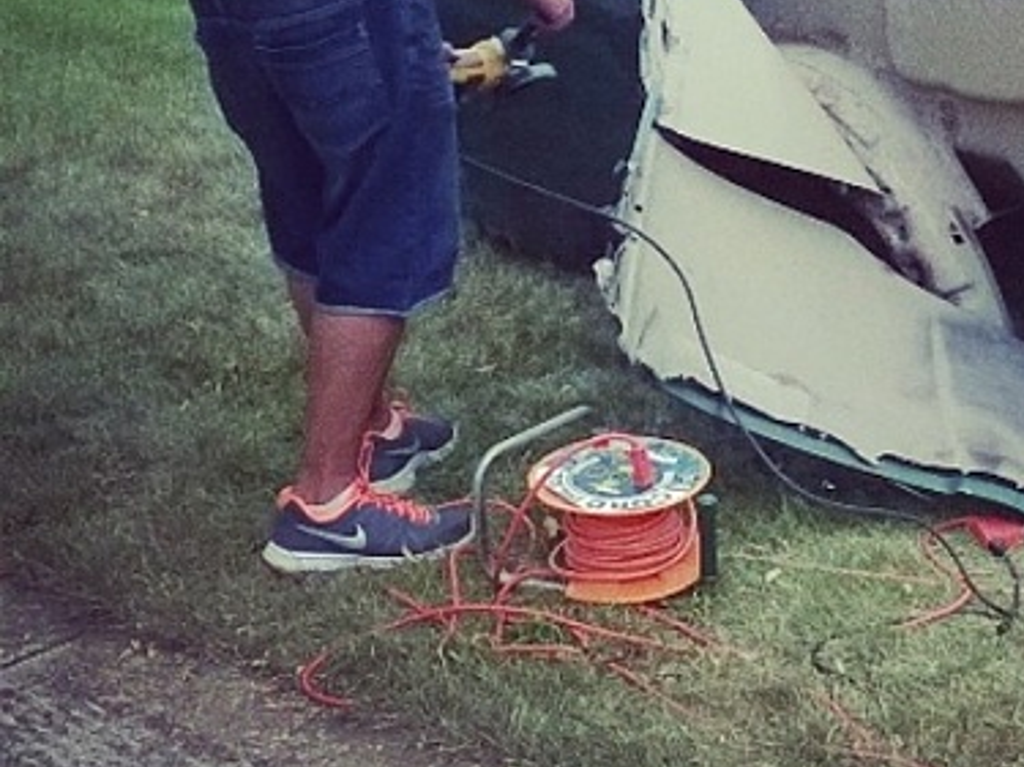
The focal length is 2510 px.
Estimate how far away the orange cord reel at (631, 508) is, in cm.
419.1
